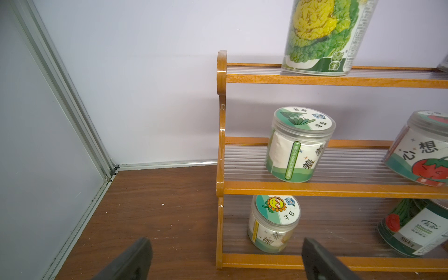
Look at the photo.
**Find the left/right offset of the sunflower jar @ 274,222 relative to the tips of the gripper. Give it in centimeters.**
To be in line with the sunflower jar @ 274,222, the fingertips should slide 8.0 centimeters right.

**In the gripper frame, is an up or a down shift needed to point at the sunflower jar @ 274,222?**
To aim directly at the sunflower jar @ 274,222, the end effector must shift, in its own frame, down.

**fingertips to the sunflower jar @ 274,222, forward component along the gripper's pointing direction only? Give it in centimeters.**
Depth-wise, along the approach, the sunflower jar @ 274,222 lies in front of the fingers by 11.4 centimeters.

